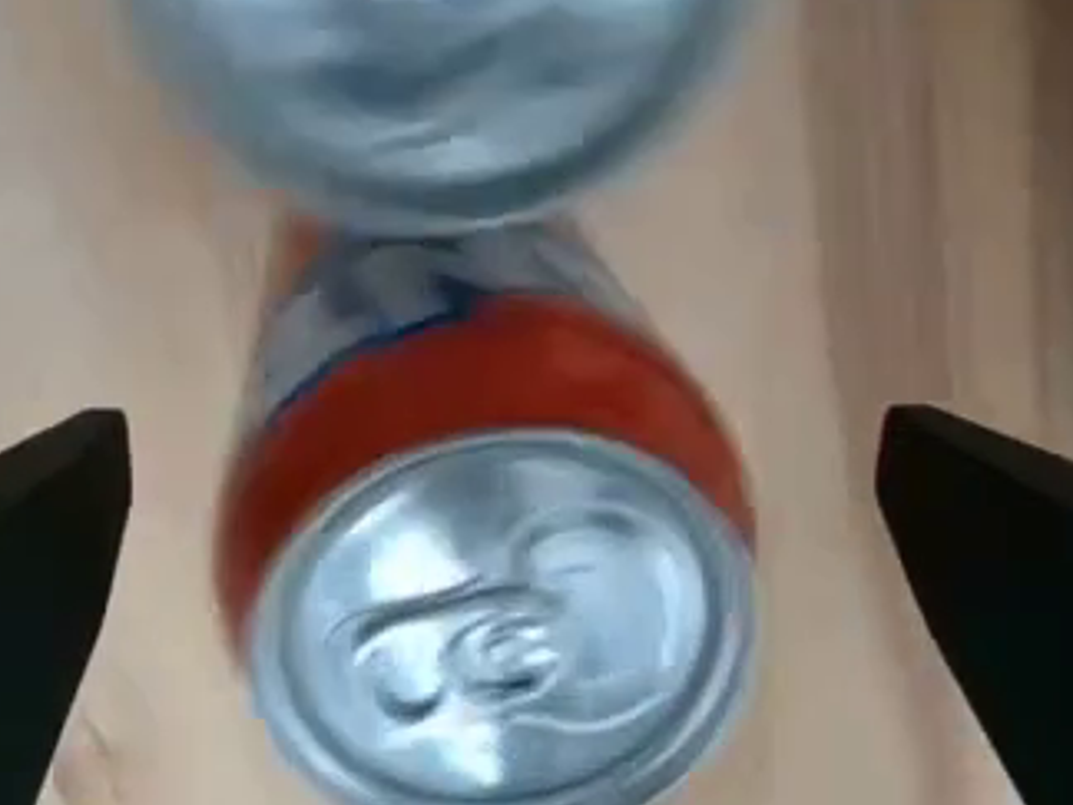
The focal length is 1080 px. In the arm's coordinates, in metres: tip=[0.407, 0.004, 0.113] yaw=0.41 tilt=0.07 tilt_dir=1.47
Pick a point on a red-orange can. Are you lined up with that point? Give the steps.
Red-orange can: pixel (491, 554)
Spot straight below the gripper: (518, 427)
Error right in the picture ≈ -0.002 m
Error up in the picture ≈ -0.014 m
Picture right, in the arm's axes = (cos(yaw), sin(yaw)) = (cos(0.41), sin(0.41)) = (0.917, 0.399)
Picture up, in the arm's axes = (-sin(yaw), cos(yaw)) = (-0.399, 0.917)
Move = error right · picture right + error up · picture up = -0.002 · (0.917, 0.399) + (-0.014) · (-0.399, 0.917) = (0.004, -0.014) m
New position = tip + move = (0.407, 0.004) + (0.004, -0.014) = (0.411, -0.010) m
Length of the move = √(0.004² + (-0.014)²) = 0.015 m
Lined up (within 0.02 m)? 0.015 < 0.02, so yes
